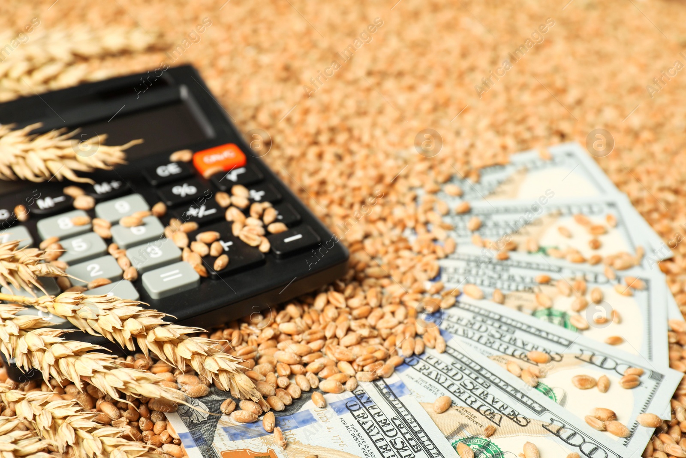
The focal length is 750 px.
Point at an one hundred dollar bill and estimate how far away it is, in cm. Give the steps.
Location: (554, 188)
Endpoints: (452, 176), (669, 250)
Span in pixels = √((669 − 452)² + (250 − 176)²) = 229 px
Real span ≈ 7.1 cm
Depth = focal length × real span ÷ span in pixels = 750 × 7.1 ÷ 229 = 23.3 cm
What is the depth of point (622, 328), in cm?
18.9
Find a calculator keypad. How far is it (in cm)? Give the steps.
Location: (151, 233)
Endpoints: (0, 241), (299, 217)
Span in pixels = √((299 − 0)² + (241 − 217)²) = 300 px
Real span ≈ 7.5 cm
Depth = focal length × real span ÷ span in pixels = 750 × 7.5 ÷ 300 = 18.8 cm
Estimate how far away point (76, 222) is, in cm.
18.6
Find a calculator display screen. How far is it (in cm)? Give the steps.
Location: (150, 129)
Endpoints: (76, 136), (202, 126)
Span in pixels = √((202 − 76)² + (136 − 126)²) = 126 px
Real span ≈ 3.7 cm
Depth = focal length × real span ÷ span in pixels = 750 × 3.7 ÷ 126 = 22.0 cm
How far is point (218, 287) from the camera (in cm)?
17.9
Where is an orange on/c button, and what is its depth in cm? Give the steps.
Location: (218, 159)
Endpoints: (193, 164), (244, 154)
Span in pixels = √((244 − 193)² + (164 − 154)²) = 52 px
Real span ≈ 1.5 cm
Depth = focal length × real span ÷ span in pixels = 750 × 1.5 ÷ 52 = 21.6 cm
